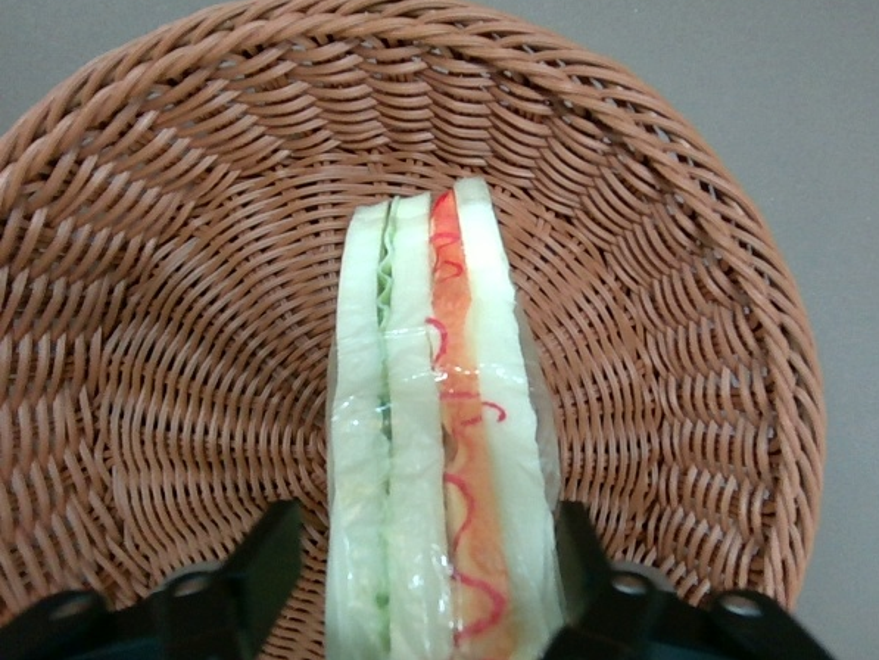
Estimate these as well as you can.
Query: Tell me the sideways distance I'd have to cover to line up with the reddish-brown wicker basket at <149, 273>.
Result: Roughly 10.8 cm left.
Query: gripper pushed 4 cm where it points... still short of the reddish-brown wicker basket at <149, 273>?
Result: Yes.
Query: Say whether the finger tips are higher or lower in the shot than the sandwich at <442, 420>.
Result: The finger tips are lower in the shot.
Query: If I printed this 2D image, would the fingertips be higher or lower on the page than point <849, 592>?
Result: The fingertips are higher in the 2D image.
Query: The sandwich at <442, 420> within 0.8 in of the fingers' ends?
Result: No.
